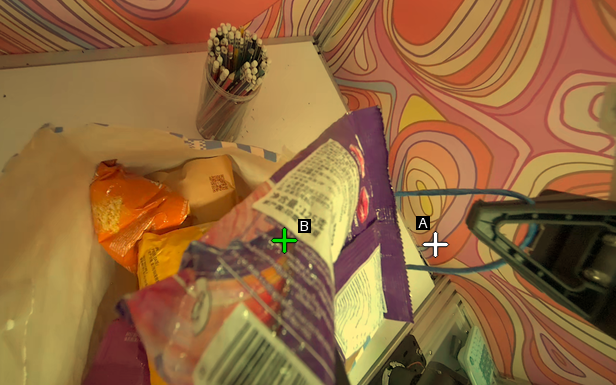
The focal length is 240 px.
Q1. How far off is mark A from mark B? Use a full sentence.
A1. The distance from mark B to mark A is 70.6 cm.

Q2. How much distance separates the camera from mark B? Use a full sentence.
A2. From the viewpoint of this photo, mark B is 7.8 cm away.

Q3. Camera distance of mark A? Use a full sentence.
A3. In camera coordinates, mark A has a depth of 67.9 cm.

